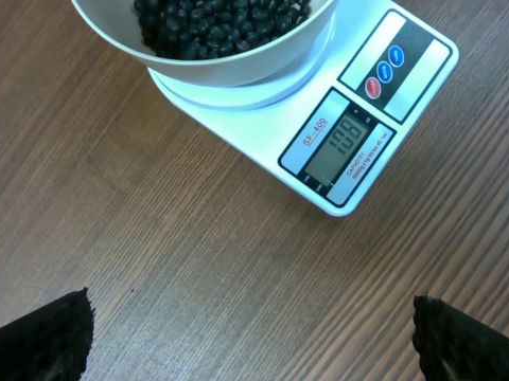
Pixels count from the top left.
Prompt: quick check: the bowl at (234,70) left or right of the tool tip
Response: left

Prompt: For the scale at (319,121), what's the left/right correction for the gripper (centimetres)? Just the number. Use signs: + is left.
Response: -4.1

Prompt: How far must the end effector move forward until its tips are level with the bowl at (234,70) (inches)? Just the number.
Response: 4.7

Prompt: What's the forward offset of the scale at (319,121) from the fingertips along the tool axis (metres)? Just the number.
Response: 0.166

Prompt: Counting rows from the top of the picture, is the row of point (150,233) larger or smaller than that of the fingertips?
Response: smaller

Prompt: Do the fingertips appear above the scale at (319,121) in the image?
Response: no

